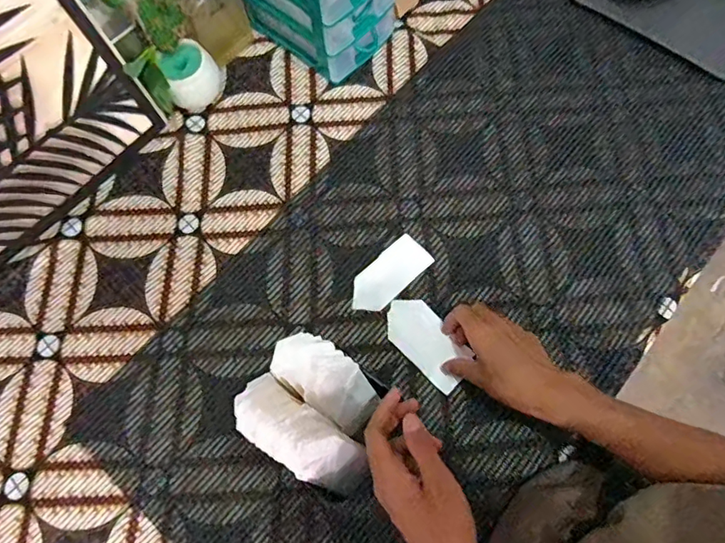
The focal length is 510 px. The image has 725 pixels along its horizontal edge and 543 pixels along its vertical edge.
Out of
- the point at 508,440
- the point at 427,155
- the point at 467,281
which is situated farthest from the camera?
the point at 427,155

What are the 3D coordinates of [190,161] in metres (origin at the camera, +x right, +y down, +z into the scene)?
(-0.227, -0.147, 0.691)

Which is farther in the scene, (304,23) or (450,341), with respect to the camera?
(304,23)

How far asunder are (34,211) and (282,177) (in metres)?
0.305

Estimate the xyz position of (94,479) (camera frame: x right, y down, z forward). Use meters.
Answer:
(-0.284, 0.222, 0.556)

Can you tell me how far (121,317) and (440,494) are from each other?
1.437 feet

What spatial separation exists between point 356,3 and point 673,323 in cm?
117.6

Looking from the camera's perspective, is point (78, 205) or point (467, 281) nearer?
point (467, 281)

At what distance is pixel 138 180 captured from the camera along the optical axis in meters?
0.684

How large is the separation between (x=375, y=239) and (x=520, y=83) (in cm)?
31.0

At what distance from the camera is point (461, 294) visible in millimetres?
606

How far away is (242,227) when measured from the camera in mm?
657

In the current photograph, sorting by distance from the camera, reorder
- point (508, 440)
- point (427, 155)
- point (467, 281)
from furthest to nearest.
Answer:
1. point (427, 155)
2. point (467, 281)
3. point (508, 440)

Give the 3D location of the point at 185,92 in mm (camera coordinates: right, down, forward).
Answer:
(-230, -235, 682)

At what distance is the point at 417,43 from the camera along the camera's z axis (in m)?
0.736

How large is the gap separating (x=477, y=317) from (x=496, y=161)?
0.243 m

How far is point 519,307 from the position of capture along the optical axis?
1.948ft

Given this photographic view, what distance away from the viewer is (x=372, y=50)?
72.5cm

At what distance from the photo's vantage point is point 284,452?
0.458m

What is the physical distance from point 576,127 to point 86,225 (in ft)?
2.142

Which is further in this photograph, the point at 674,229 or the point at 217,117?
the point at 217,117

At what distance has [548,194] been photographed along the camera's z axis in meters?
0.643

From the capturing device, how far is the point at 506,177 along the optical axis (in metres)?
0.653
